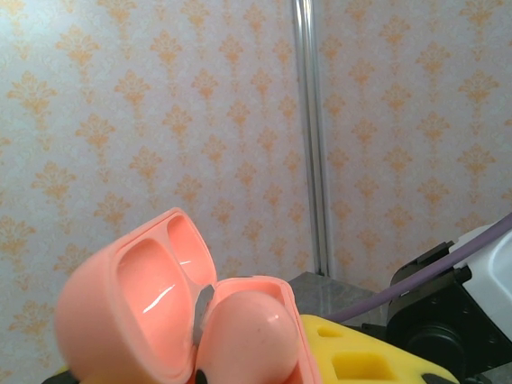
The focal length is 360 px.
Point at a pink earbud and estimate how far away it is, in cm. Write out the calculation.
Pixel: (247, 355)
Endpoints: (197, 353), (297, 353)
Apparent size = 297 - 197 = 100 px
Actual size ≈ 1.8 cm
Depth = focal length · actual size / apparent size = 360 · 1.8 / 100 = 6.5 cm
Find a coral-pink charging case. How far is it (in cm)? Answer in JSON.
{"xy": [124, 317], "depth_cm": 5.2}
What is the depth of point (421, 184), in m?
0.695
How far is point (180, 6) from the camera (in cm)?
60.6
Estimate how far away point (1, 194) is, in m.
0.464
